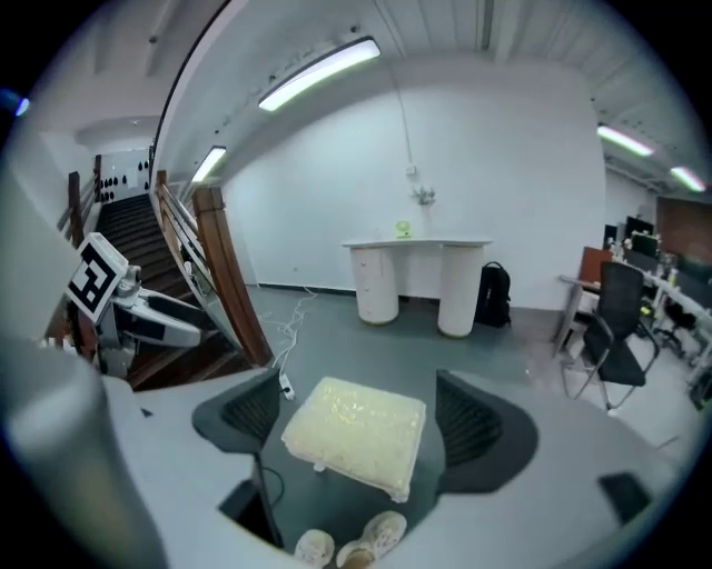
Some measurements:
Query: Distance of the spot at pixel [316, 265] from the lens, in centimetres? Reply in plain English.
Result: Its depth is about 222 cm.
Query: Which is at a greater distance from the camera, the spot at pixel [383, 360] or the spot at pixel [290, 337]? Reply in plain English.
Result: I think the spot at pixel [290, 337].
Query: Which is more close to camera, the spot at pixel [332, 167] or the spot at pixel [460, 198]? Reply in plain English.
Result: The closer one is the spot at pixel [460, 198].
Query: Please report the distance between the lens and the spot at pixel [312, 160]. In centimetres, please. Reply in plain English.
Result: Approximately 166 cm.
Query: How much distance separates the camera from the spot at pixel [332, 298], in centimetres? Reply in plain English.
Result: Maybe 217 cm.
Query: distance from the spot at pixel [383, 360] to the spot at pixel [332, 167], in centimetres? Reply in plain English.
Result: 194 cm or so.
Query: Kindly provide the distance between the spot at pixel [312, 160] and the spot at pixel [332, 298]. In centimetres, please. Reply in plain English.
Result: About 172 cm.
